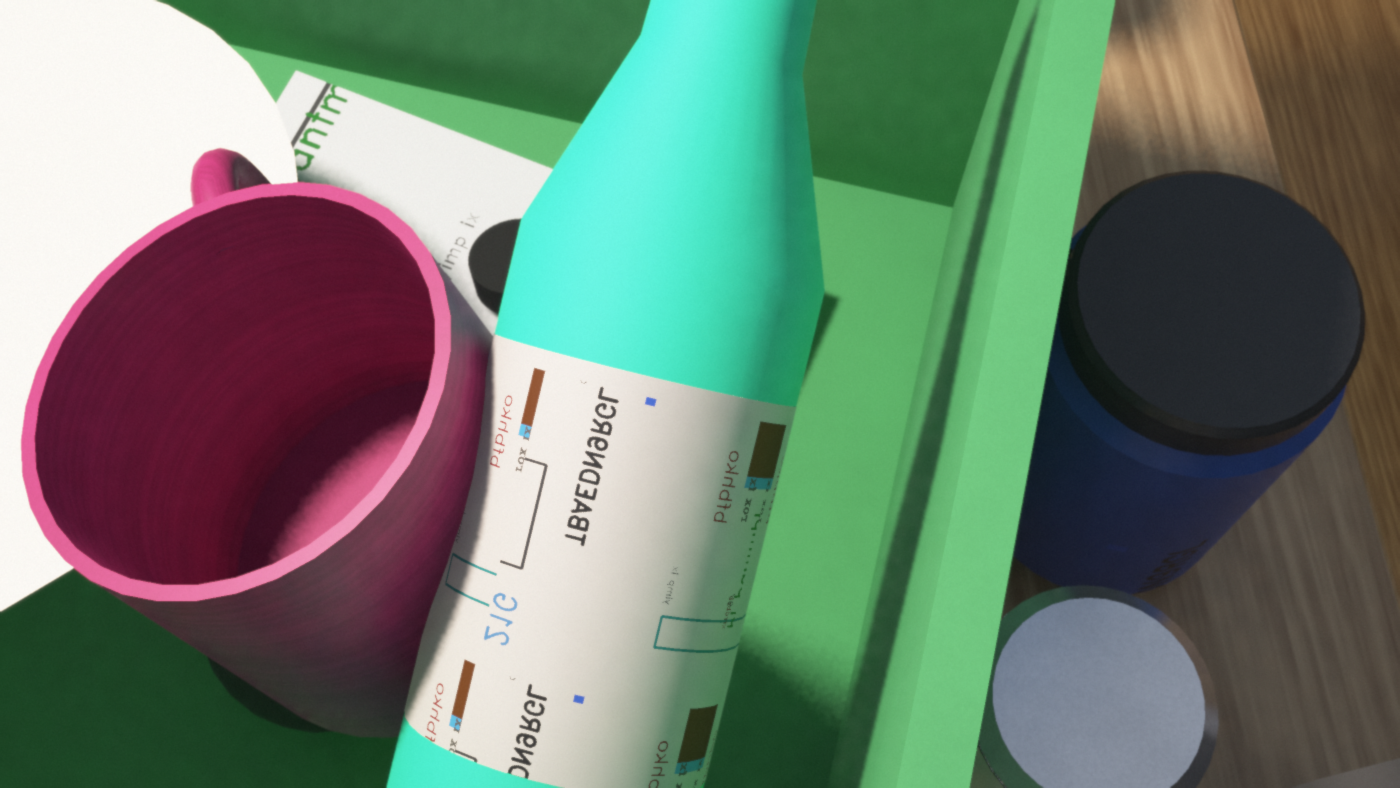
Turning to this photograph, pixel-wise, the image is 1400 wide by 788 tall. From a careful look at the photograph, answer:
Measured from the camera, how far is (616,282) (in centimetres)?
30.8

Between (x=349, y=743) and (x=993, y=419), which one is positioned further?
(x=349, y=743)

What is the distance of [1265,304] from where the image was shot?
0.412 metres

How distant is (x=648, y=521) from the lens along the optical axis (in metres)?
0.309

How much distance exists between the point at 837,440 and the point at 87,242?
0.223 meters

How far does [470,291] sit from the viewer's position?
1.732 feet

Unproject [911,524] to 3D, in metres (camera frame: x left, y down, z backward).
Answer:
(-0.048, 0.029, -0.392)

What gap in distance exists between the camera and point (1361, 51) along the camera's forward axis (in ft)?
4.594

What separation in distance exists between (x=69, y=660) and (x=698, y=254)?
0.282m

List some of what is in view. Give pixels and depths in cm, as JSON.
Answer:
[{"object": "jar", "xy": [1182, 375], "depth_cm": 40.5}]

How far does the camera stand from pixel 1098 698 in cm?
36.8

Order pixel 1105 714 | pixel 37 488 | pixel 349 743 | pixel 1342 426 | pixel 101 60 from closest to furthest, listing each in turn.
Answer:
pixel 37 488
pixel 1105 714
pixel 101 60
pixel 349 743
pixel 1342 426

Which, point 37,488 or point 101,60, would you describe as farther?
point 101,60

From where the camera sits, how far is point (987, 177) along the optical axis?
414mm

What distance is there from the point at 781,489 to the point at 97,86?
223 mm

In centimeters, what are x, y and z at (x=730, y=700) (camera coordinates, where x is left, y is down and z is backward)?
(-0.9, 8.8, -49.8)

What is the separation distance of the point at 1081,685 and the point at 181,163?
25.4 centimetres

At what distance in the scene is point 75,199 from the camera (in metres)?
0.447
